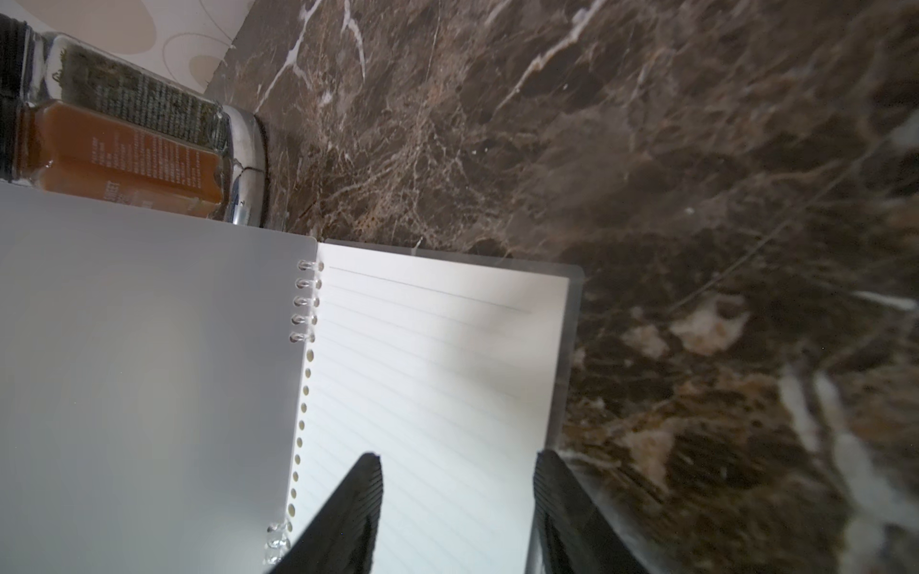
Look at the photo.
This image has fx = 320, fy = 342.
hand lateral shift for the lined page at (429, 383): left: 0.013 m
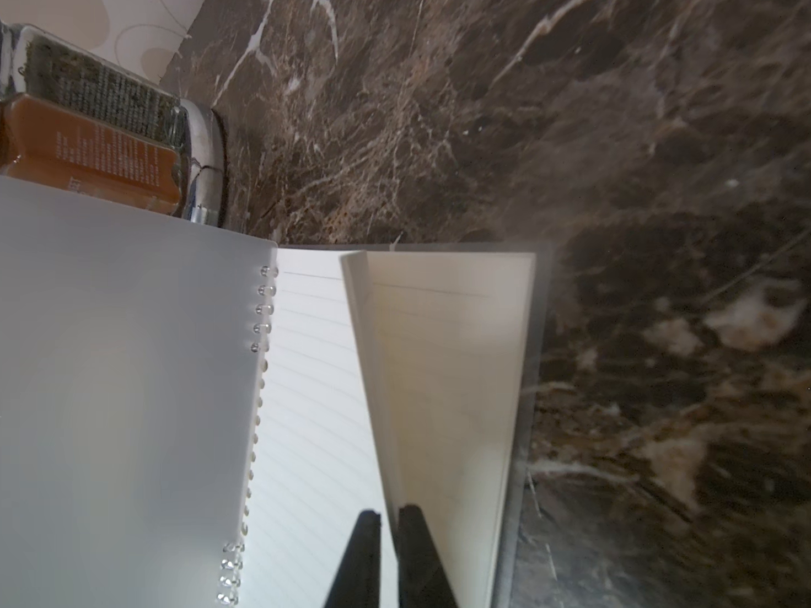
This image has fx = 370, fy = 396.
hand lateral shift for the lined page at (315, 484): left: 0.034 m
